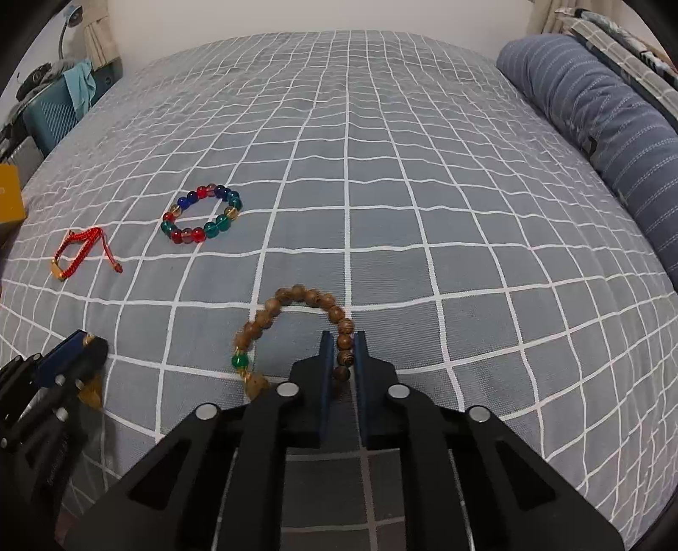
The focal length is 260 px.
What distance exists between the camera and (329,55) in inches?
19.38

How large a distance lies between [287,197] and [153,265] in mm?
109

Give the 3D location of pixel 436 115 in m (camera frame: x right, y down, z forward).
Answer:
(0.136, -0.242, 0.322)

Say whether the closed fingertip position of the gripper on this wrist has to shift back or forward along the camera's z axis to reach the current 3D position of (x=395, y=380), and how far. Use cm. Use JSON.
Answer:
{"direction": "back", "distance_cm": 4.4}

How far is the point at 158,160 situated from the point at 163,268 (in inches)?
7.00

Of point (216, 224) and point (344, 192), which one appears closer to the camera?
point (216, 224)

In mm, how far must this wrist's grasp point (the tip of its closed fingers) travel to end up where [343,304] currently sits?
22

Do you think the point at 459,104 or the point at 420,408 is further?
the point at 459,104

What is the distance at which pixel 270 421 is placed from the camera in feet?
0.20

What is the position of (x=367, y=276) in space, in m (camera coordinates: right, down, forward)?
(0.012, 0.000, 0.145)

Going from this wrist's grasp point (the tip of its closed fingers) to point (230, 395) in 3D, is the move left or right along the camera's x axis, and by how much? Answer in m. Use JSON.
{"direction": "left", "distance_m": 0.054}

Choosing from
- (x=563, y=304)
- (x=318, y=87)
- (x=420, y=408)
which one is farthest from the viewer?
(x=318, y=87)

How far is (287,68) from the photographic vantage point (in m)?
0.44

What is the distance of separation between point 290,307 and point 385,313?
0.05 meters

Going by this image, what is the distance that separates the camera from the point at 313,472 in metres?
0.09

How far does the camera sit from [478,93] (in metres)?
0.44

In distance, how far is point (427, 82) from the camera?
0.43 meters

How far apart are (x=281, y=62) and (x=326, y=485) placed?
29.09 inches

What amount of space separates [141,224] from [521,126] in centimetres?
60.1

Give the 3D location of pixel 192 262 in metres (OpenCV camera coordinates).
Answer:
(-0.097, -0.008, 0.144)

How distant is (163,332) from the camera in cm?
11.6

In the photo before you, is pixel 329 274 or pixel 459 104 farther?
pixel 459 104

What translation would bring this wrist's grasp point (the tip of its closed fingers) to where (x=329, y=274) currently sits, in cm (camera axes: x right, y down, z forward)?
(-1.0, -3.7, 1.4)

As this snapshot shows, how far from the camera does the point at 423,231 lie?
6.58 inches

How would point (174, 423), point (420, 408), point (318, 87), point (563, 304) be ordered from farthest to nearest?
point (318, 87)
point (563, 304)
point (174, 423)
point (420, 408)

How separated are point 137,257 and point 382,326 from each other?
17.6cm

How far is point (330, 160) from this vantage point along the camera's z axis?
0.708 feet
